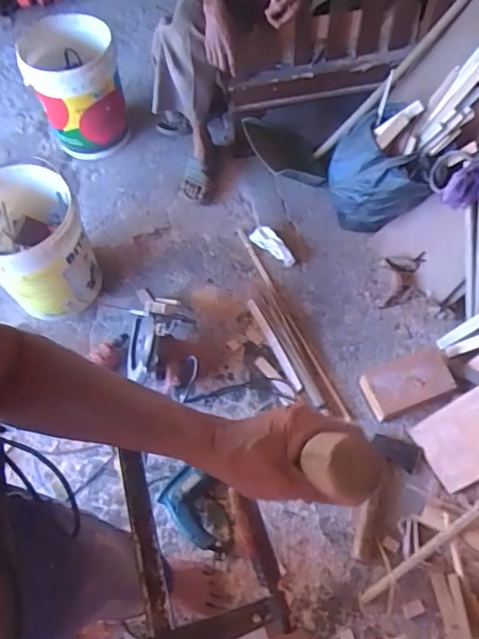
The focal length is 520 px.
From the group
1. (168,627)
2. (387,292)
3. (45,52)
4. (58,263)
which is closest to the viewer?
(168,627)

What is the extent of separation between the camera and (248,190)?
1831 millimetres

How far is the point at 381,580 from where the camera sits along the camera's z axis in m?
1.208

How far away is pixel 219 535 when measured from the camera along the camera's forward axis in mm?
1257

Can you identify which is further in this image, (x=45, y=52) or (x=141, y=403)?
(x=45, y=52)

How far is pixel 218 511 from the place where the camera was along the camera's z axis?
1304mm

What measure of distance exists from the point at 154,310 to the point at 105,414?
888mm

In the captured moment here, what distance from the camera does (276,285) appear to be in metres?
1.619

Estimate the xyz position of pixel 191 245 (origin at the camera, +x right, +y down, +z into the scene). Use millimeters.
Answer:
(-157, -243, 1713)

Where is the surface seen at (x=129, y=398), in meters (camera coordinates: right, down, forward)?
(-0.095, 0.068, 0.449)

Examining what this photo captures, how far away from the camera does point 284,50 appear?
1.552 meters

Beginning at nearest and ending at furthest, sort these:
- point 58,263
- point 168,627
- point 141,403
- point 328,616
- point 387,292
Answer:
point 141,403, point 168,627, point 328,616, point 58,263, point 387,292

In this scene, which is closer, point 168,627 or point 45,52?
point 168,627

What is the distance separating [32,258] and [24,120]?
92.3 centimetres

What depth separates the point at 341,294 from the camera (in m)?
1.599

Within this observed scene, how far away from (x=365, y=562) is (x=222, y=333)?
70.5 centimetres

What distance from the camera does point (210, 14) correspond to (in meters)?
1.374

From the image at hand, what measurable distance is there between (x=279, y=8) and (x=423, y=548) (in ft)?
4.495

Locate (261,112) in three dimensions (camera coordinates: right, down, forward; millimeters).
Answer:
(74, -686, 1730)

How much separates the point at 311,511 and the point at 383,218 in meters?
0.891

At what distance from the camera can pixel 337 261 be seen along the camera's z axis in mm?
1651

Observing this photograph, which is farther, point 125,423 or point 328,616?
point 328,616
